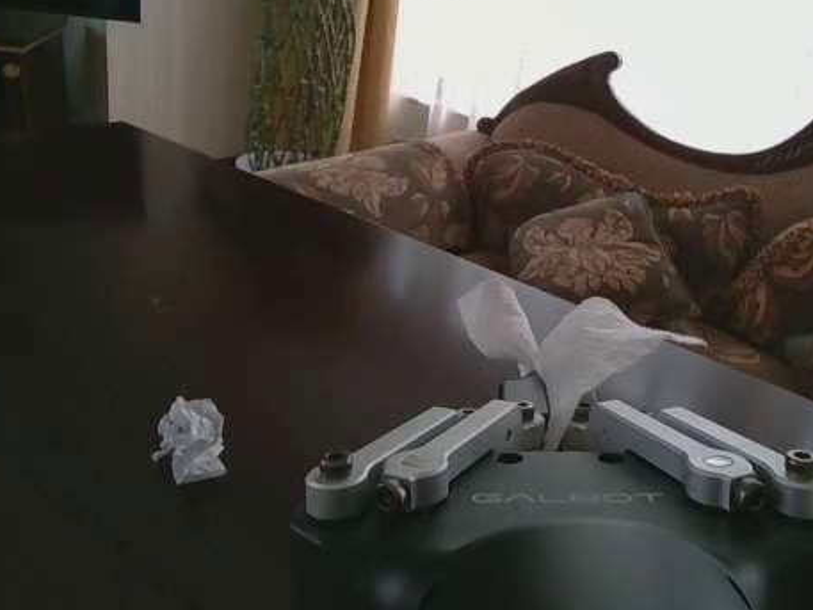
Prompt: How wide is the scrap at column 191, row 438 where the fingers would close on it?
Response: 3.1 cm

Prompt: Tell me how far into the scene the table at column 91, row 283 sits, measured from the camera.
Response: 49.2 cm

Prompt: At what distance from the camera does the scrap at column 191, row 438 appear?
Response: 34.1 cm

